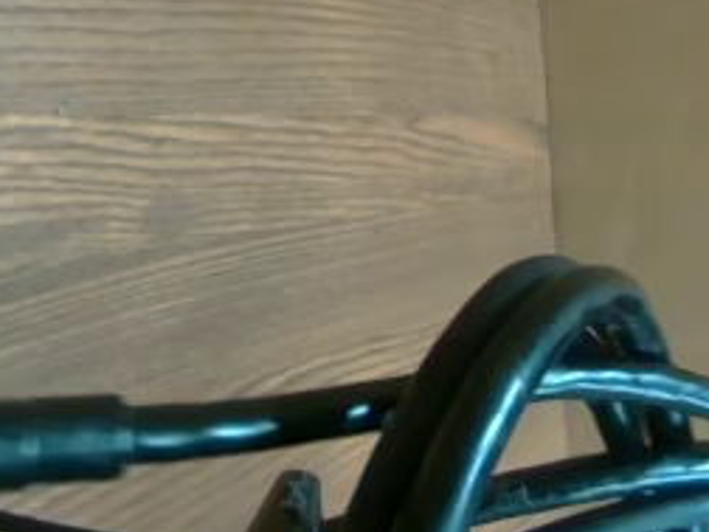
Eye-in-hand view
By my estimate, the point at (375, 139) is 68.2 centimetres from the camera.
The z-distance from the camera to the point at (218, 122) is 55.1 centimetres.
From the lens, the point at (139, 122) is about 50.3 centimetres away.
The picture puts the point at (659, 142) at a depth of 86.4 centimetres.
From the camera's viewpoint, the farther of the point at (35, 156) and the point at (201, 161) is the point at (201, 161).
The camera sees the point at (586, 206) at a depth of 91.6 centimetres.
